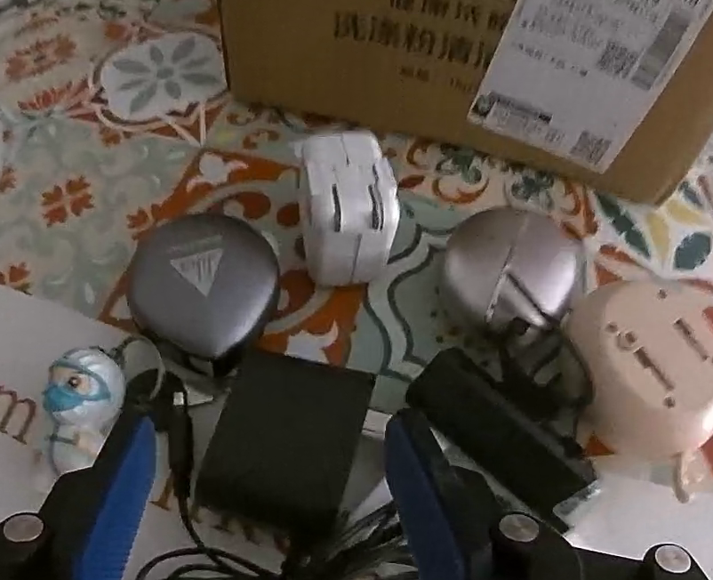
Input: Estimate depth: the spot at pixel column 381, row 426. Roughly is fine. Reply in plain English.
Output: Around 18 cm.
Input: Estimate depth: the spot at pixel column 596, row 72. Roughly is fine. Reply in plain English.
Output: Around 21 cm.
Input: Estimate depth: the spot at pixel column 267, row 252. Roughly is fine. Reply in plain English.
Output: Around 19 cm.
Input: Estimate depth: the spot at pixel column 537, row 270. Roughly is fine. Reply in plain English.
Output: Around 19 cm.
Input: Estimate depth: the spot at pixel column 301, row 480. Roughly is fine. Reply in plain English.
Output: Around 15 cm.
